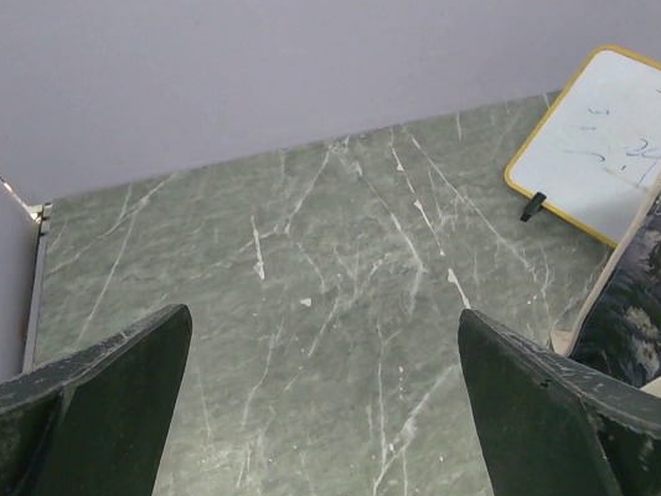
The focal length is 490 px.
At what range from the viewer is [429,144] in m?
0.726

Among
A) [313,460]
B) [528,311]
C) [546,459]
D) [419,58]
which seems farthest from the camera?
[419,58]

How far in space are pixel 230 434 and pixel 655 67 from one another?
646 millimetres

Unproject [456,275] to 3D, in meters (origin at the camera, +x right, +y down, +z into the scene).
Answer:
(0.153, 0.034, 0.589)

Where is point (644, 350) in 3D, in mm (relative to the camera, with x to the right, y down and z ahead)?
(268, 88, 411)

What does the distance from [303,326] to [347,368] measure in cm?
7.2

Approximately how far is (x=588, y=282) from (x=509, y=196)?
15.3 cm

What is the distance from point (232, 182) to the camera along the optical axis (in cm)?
70.0

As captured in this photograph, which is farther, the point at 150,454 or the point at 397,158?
the point at 397,158

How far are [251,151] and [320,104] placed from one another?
12.6 cm

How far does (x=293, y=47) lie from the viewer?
616 millimetres

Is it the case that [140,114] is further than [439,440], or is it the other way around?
[140,114]

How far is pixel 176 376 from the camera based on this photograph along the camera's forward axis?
0.139 meters

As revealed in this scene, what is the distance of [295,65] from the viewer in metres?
0.636

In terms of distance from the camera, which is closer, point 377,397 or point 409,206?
point 377,397

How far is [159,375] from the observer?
12.4 cm

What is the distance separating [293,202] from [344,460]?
0.343 meters

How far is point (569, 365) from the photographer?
0.319 ft

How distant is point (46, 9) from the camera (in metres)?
0.509

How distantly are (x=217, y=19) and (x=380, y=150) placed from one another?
28.7cm

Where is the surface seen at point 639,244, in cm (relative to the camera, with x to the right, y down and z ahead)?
(22.9, -0.2, 35.9)

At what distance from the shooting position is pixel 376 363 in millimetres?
528

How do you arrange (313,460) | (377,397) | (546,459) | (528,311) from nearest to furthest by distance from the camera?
(546,459) → (313,460) → (377,397) → (528,311)
